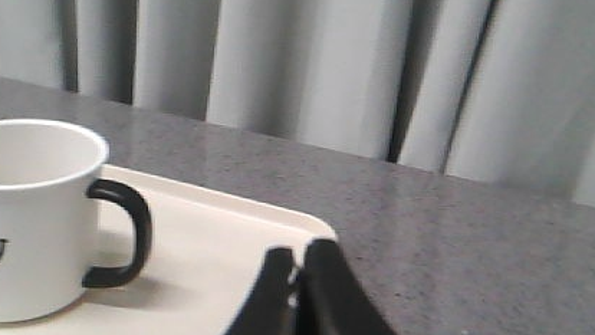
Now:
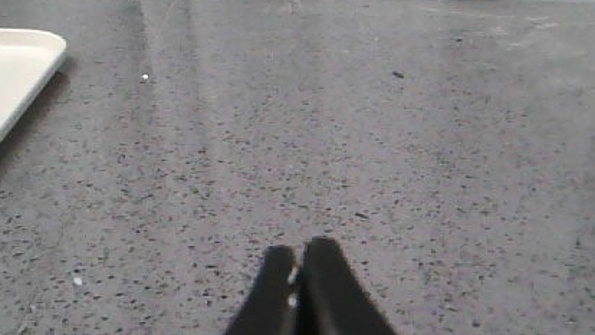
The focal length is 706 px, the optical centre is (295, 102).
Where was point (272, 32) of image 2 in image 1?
[531, 248]
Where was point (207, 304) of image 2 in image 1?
out of view
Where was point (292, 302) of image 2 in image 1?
on the gripper
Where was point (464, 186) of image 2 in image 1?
out of view
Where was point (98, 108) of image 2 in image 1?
hidden
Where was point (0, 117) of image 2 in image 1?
hidden
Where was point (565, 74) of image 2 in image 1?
out of view
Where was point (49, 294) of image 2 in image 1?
out of view
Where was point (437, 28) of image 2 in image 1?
out of view
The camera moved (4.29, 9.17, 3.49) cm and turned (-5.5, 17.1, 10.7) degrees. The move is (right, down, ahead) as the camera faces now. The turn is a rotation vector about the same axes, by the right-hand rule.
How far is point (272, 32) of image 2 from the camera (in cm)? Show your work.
Match in image 1: (531, 248)
Lens distortion: small
Without the rotation = (531, 248) rotated by (5.5, -17.1, -10.7) degrees = (327, 148)
Disparity in y = 148 - 32 = 116 px
Pixels from centre = 148 - 102 = 46 px
Depth = (focal length * move down - pixels from centre * move ahead) / disparity = (706 * 9.17 - 46 * 3.49) / 116 = (6474.02 - 160.54) / 116 = 6313.48 / 116 = 54.4 cm
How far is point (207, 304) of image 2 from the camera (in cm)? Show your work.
Match in image 1: out of view, so can't triangulate
Estimated depth ≈ 25.2 cm
